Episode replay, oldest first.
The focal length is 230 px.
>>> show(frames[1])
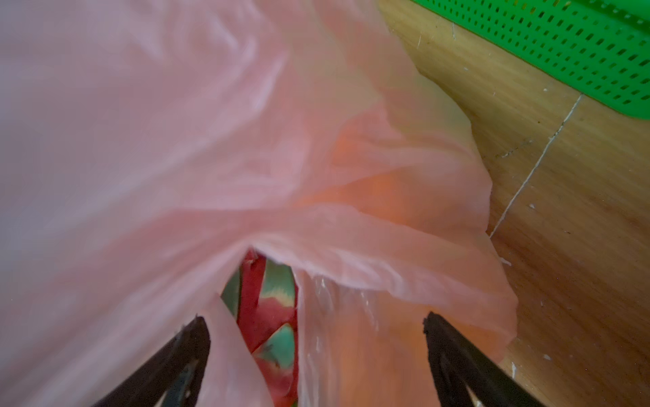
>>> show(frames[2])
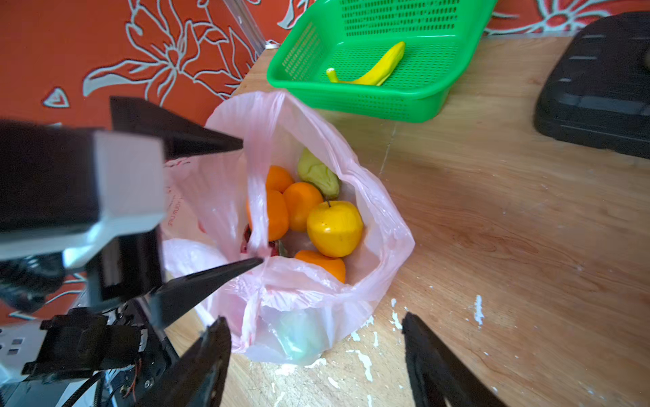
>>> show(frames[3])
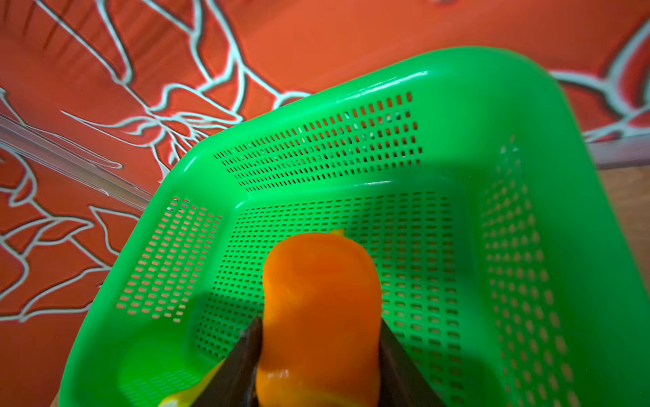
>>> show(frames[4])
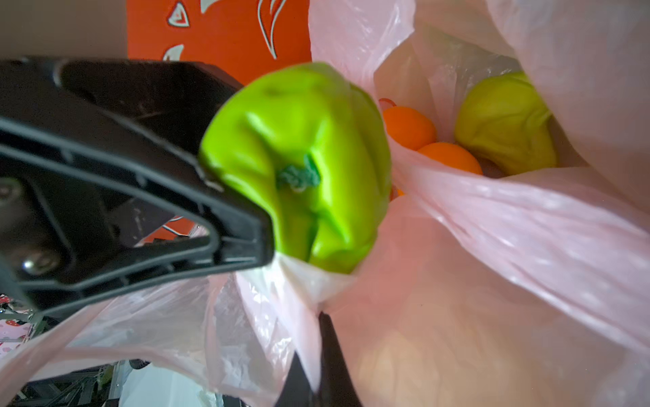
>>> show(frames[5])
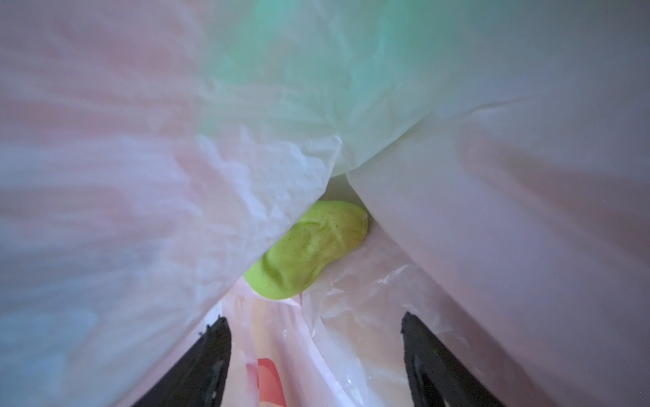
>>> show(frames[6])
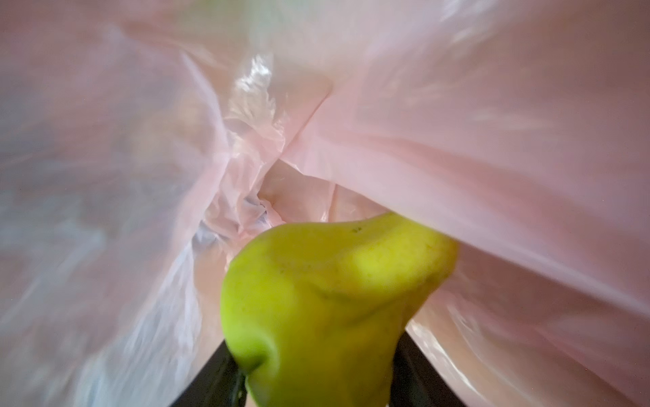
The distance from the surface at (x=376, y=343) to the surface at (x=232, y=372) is 45 mm.
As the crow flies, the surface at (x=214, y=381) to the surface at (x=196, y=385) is 5 mm.
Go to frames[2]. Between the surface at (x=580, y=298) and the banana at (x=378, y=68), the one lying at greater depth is the banana at (x=378, y=68).
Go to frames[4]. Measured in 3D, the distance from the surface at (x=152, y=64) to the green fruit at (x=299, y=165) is 87 mm.
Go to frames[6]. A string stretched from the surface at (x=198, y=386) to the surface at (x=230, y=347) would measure 11 mm.
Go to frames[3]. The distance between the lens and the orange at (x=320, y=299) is 78 mm.
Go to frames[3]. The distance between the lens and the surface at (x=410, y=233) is 195 mm.
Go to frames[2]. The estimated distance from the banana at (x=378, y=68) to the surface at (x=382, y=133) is 124 mm.
